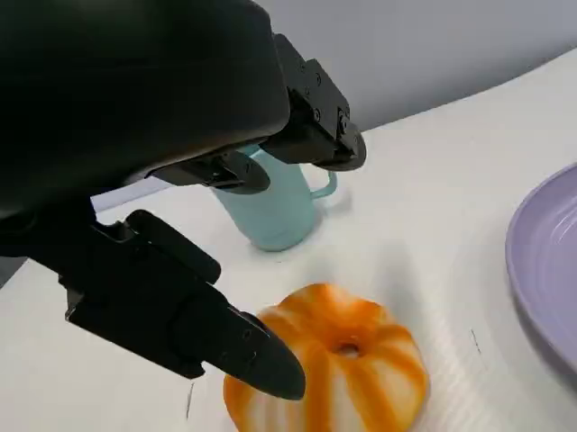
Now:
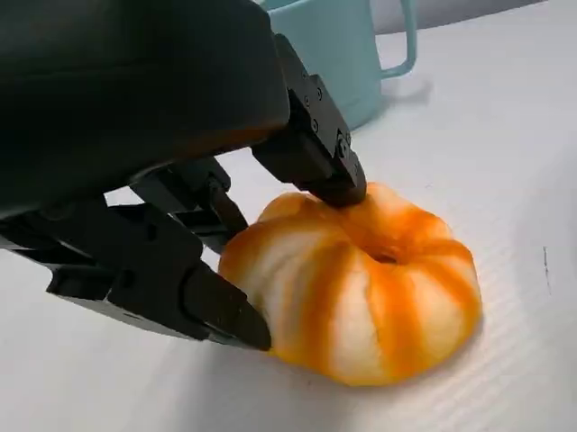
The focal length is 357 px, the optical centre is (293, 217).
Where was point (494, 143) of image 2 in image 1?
[412, 243]
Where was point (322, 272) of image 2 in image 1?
[320, 401]
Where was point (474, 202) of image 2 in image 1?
[411, 297]
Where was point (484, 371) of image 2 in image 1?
out of view
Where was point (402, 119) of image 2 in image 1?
[336, 229]
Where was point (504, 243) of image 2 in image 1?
[442, 330]
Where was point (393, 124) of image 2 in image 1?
[330, 234]
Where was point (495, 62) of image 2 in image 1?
[394, 170]
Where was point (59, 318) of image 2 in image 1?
out of view
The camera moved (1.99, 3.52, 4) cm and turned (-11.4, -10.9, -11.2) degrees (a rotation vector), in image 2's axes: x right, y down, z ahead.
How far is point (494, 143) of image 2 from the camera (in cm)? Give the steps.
Match in image 1: (412, 243)
Lens distortion: small
Corrected for the turn = (412, 243) rotated by (11.4, 10.9, 11.2) degrees = (492, 203)
Shift in y = 203 − 143 = 60 px
Pixels from centre = 203 − 217 = -14 px
Depth = (focal length × move down − pixels from centre × move ahead) / shift = (357 × 3.52 − (-14) × 4) / 60 = (1256.64 − (-56)) / 60 = 1312.64 / 60 = 21.9 cm
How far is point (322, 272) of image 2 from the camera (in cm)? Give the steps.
Match in image 1: (320, 401)
Lens distortion: small
Corrected for the turn = (320, 401) rotated by (11.4, 10.9, 11.2) degrees = (357, 330)
Shift in y = 330 − 272 = 58 px
Pixels from centre = 330 − 217 = 113 px
Depth = (focal length × move down − pixels from centre × move ahead) / shift = (357 × 3.52 − 113 × 4) / 58 = (1256.64 − 452) / 58 = 804.64 / 58 = 13.9 cm
